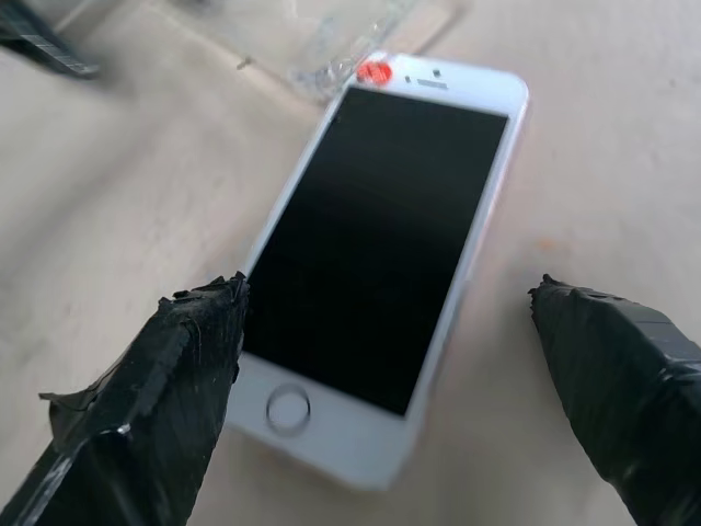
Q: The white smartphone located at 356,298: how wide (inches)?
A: 2.1 inches
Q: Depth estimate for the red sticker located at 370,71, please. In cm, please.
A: 13.5 centimeters
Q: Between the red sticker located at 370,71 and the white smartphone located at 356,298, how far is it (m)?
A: 0.075 meters
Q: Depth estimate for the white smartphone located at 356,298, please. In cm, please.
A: 10.3 centimeters
